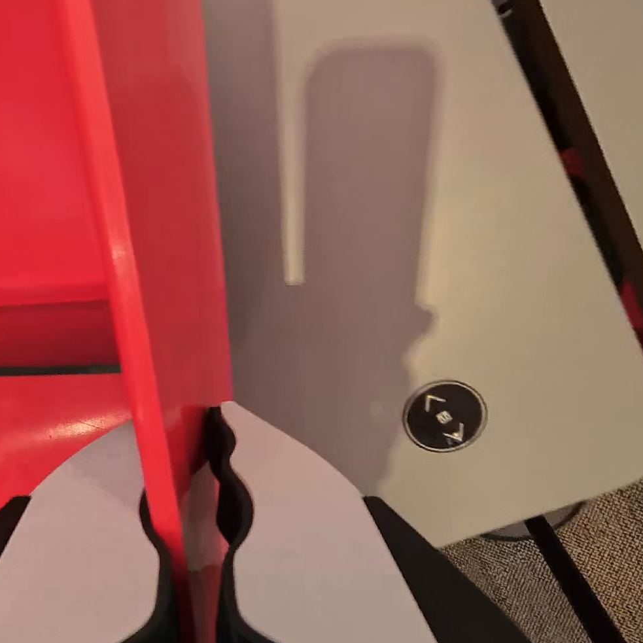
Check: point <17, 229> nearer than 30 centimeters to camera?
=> Yep
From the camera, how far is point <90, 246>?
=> 16.3 centimeters
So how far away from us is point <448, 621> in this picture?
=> 7.1 centimeters
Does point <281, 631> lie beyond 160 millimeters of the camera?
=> Nope
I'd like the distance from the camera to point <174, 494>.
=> 8.5 centimeters
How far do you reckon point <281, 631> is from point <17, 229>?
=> 15.3 centimeters
